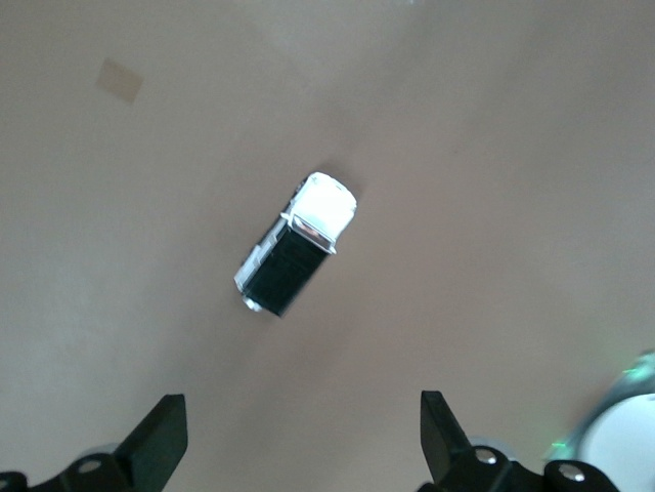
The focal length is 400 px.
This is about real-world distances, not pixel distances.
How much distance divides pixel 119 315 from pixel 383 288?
0.254 metres

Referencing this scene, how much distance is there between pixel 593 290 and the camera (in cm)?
45.5

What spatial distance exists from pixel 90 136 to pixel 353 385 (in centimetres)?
34.6

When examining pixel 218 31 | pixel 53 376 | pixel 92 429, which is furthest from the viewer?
pixel 92 429

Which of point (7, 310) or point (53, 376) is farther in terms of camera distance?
point (53, 376)

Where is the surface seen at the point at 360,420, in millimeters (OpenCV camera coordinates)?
(34, 195, 452)

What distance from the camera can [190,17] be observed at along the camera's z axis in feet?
1.002

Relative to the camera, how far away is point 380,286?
0.405 m

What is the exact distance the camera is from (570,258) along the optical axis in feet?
1.431

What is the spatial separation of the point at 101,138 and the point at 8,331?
19.6 centimetres

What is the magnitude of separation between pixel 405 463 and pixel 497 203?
1.082 ft

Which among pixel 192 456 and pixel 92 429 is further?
pixel 192 456

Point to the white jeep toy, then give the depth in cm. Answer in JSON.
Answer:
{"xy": [297, 243], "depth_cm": 33.7}

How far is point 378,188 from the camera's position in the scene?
373 mm

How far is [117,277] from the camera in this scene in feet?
1.166

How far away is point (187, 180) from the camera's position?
342 millimetres

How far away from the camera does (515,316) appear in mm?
446

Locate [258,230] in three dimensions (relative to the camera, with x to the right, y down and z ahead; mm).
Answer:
(-67, -19, 366)
